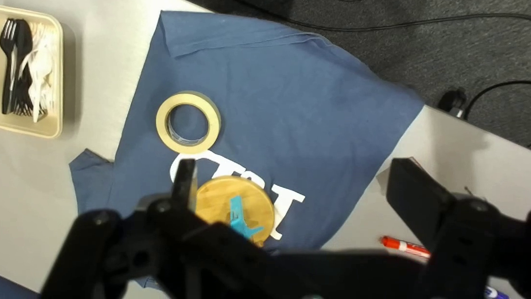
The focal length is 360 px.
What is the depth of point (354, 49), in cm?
128.4
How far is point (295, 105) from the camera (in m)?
0.609
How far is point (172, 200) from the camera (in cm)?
12.0
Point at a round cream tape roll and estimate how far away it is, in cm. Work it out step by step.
Pixel: (182, 145)
Endpoints: (156, 122), (220, 122)
Span in the image = 220 - 156 = 64 px
Real span ≈ 11.6 cm
Distance = focal length × real span / span in the image = 360 × 11.6 / 64 = 65.2 cm
